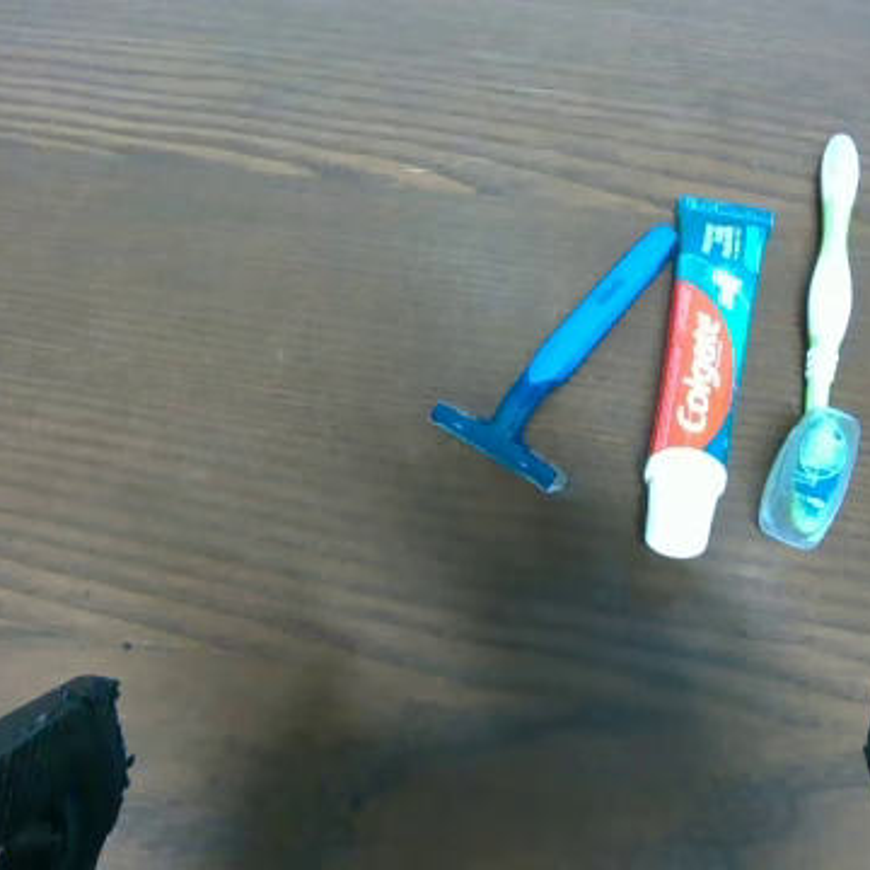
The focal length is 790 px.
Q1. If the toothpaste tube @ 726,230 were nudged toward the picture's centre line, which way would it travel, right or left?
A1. left

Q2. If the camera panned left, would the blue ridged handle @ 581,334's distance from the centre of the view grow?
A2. yes

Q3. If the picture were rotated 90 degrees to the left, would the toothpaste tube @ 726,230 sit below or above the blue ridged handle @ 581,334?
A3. above

